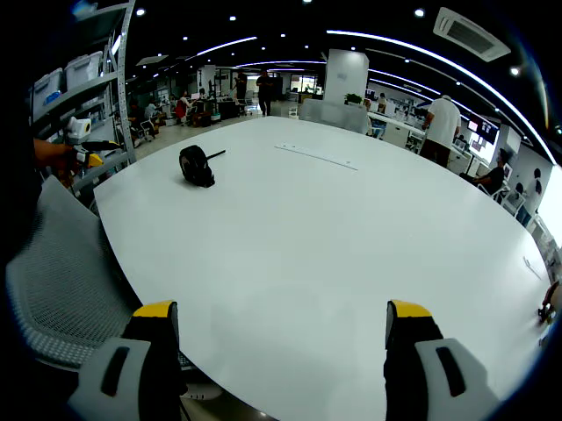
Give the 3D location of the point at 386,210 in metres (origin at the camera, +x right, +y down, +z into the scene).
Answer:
(0.230, -0.013, 0.365)

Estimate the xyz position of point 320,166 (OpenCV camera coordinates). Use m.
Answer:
(0.107, -0.144, 0.513)

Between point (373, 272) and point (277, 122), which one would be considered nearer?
point (373, 272)

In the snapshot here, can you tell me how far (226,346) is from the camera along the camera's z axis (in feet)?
0.51

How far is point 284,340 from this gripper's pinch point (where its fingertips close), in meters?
0.08

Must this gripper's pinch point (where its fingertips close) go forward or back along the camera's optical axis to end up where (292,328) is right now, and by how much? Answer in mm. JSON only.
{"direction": "forward", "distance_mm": 53}

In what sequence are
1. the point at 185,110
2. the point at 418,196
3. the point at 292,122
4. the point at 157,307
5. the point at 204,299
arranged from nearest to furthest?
the point at 157,307 → the point at 204,299 → the point at 418,196 → the point at 292,122 → the point at 185,110

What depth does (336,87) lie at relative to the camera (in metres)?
4.77

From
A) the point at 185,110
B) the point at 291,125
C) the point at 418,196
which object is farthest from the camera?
the point at 185,110

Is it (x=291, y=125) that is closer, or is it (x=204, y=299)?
(x=204, y=299)

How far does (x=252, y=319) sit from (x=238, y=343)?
1.32 inches

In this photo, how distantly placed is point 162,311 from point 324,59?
6912mm

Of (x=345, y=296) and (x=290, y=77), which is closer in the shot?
(x=345, y=296)

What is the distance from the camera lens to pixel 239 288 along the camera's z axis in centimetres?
21.3

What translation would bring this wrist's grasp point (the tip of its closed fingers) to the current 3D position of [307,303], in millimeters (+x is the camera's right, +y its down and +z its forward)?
(26, 44, 77)

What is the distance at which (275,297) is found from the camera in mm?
208

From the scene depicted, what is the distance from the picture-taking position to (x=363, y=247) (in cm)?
27.8

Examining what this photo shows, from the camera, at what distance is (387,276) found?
0.23 metres

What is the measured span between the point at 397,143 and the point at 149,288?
3350 mm

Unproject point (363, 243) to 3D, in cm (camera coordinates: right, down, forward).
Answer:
(13.5, 4.6, 28.5)

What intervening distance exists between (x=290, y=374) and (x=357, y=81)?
664.4cm

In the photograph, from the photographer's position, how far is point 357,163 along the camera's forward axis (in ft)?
1.84

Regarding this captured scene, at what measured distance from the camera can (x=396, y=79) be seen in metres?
4.09

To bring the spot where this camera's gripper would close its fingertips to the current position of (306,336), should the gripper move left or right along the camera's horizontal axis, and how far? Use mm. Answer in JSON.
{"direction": "right", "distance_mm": 21}

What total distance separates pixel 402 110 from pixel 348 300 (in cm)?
662.7

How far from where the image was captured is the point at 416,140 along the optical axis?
237.3cm

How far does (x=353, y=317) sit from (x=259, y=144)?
0.62m
